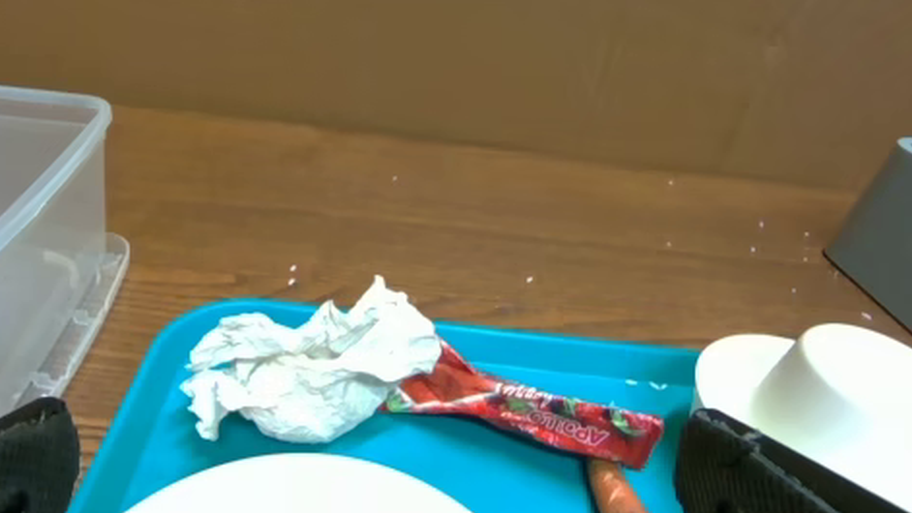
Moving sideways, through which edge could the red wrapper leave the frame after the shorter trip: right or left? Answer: right
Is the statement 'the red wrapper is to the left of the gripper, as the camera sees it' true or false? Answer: false
